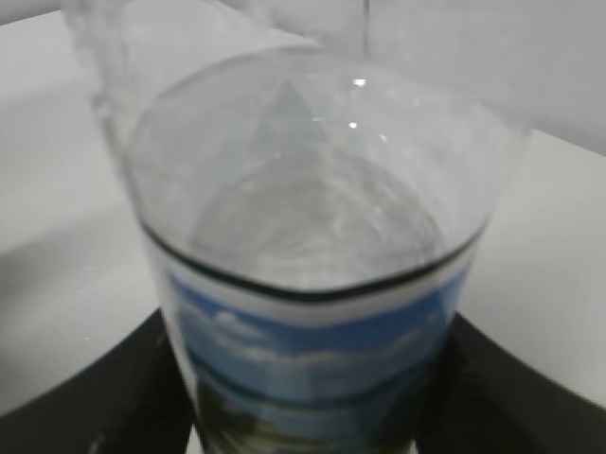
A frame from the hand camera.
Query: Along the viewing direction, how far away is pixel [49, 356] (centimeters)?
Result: 20.2 cm
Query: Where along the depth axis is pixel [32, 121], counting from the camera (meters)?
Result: 0.378 m
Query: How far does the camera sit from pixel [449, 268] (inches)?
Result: 8.9 in
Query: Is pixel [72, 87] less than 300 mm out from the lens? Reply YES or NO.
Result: NO
